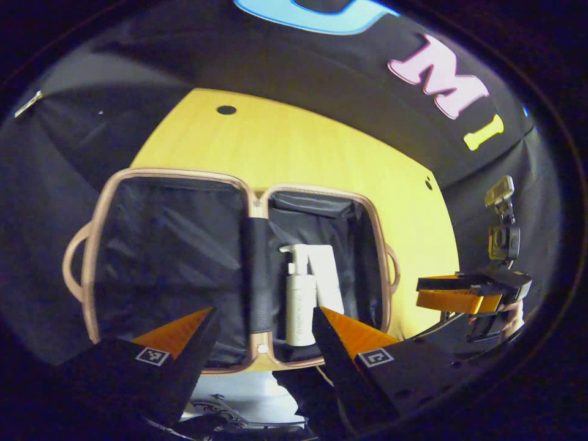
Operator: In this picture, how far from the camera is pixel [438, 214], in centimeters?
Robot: 67.8 cm
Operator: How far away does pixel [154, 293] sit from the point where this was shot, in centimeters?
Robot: 19.1 cm
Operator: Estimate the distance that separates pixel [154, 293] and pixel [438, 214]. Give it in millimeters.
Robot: 943 mm
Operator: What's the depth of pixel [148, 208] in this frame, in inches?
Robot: 8.9 in
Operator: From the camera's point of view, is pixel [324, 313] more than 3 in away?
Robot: yes
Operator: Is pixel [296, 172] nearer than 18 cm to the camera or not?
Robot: no
